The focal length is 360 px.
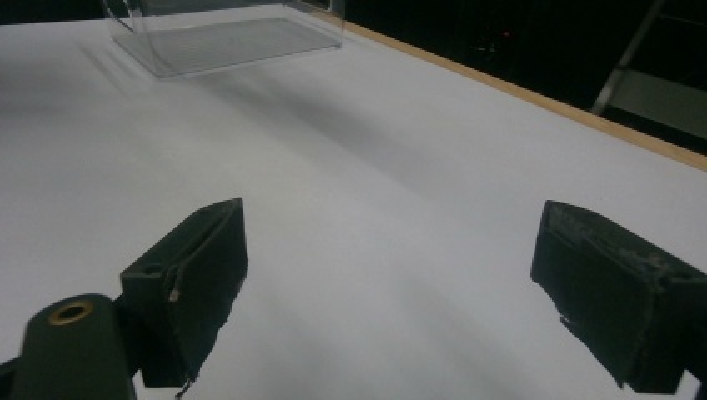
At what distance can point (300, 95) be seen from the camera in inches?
14.61

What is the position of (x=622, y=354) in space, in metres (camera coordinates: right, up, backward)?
(0.051, -0.029, -0.068)

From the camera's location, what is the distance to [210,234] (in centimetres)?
7.6

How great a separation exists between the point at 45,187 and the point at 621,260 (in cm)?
30.1

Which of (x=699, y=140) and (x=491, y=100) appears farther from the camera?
(x=699, y=140)

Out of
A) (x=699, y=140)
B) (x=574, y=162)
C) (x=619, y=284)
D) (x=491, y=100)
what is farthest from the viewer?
(x=699, y=140)

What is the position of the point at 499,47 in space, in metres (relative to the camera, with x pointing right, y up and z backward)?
(0.735, 0.764, -1.810)

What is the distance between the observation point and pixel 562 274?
82mm

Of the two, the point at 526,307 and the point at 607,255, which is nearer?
the point at 607,255

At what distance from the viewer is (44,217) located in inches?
8.42

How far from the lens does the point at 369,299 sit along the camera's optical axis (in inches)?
7.57

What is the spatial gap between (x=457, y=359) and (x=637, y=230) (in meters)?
0.19

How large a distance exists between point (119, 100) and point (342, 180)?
0.749 feet

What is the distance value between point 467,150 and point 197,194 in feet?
0.73

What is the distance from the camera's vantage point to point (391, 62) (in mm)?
472

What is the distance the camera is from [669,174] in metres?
0.32

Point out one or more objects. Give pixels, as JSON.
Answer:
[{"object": "clear tray", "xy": [225, 32]}]

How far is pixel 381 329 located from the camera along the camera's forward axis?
0.18 meters
